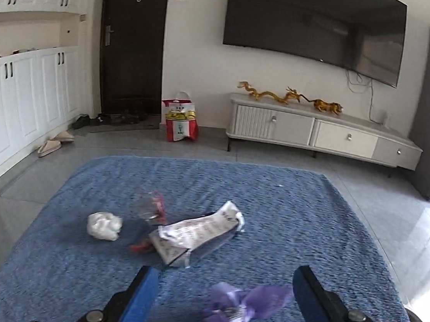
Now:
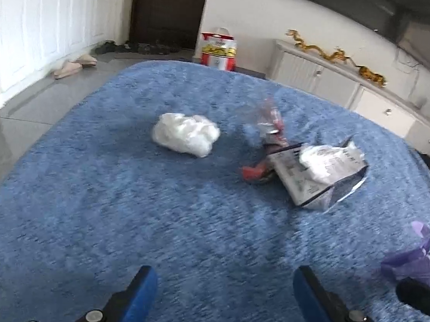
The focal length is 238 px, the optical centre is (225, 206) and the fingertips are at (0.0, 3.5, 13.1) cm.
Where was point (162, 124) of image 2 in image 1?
[89, 222]
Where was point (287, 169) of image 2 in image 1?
[160, 242]
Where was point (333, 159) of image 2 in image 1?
[207, 224]
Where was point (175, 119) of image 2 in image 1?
[95, 218]
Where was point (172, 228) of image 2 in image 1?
[91, 285]
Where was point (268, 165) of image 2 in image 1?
[148, 241]
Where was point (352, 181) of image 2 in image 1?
[221, 239]
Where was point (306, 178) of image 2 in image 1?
[171, 246]
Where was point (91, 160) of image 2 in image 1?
[53, 248]
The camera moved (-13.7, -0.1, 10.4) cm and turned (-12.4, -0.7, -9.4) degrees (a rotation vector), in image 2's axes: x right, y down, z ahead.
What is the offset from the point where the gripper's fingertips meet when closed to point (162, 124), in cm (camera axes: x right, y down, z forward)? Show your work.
In image 1: (89, 222)
Lens distortion: too large to triangulate
Depth ~ 20.2 cm
Right of the camera ~ -5.7 cm
Down from the camera ~ -7.4 cm
From the fingertips = (right, down, depth) - fingertips = (-5.7, -7.4, 20.2) - (0.0, 3.5, 13.1) = (-5.7, -10.9, 7.1) cm
Between the fingers? no
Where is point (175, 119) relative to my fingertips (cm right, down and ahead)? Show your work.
In image 1: (95, 218)
Lens distortion: too large to triangulate
Depth ~ 20.0 cm
Right of the camera ~ -4.5 cm
Down from the camera ~ -7.8 cm
From the fingertips = (right, down, depth) - fingertips = (-4.5, -7.8, 20.0) - (0.0, 3.5, 13.1) = (-4.5, -11.3, 6.9) cm
Between the fingers? no
